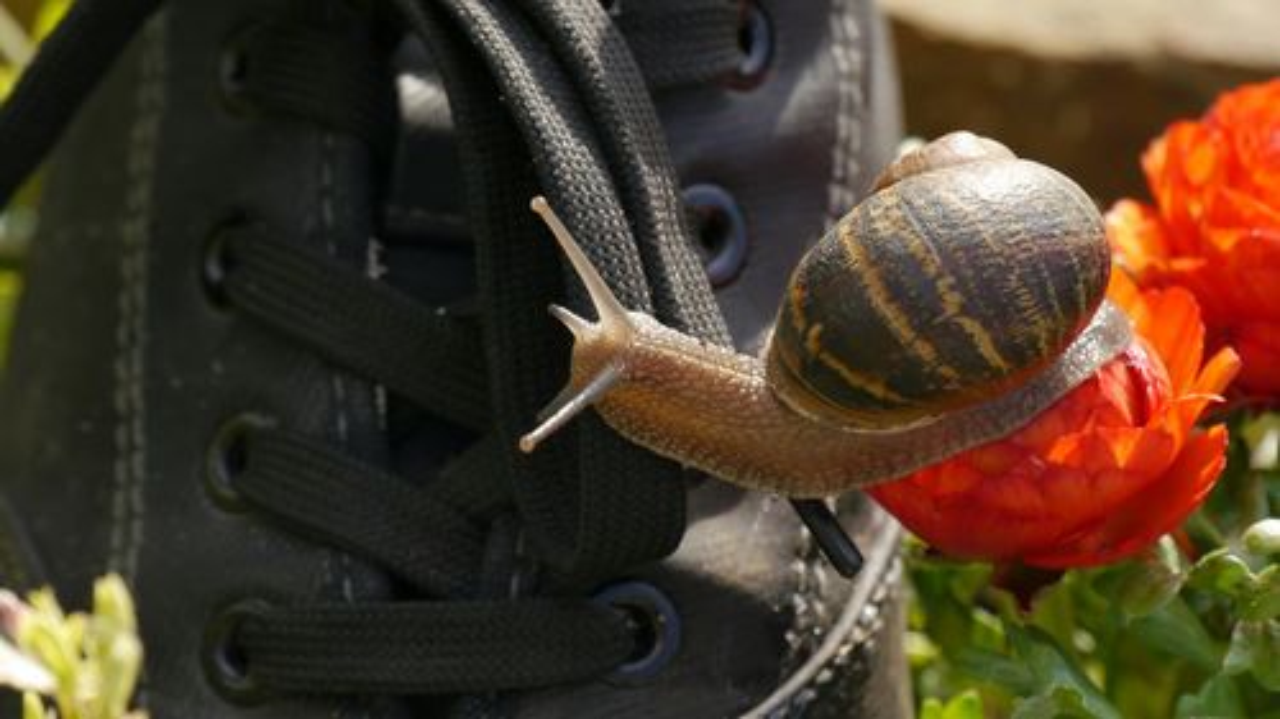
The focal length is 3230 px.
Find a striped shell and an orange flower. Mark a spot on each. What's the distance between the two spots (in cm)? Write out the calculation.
Striped shell: at (940, 287), depth ≈ 28.4 cm
Orange flower: at (1086, 456), depth ≈ 29.1 cm
Offset in the image plane ≈ 2.0 cm
Depth offset = 29.1 − 28.4 = 0.7 cm
Straight-line distance = √(offset in the image plane² + depth offset²) = √(2.0² + 0.7²) = 2.1 cm
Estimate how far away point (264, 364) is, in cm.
33.5
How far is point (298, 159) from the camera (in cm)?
34.0
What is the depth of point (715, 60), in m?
0.336
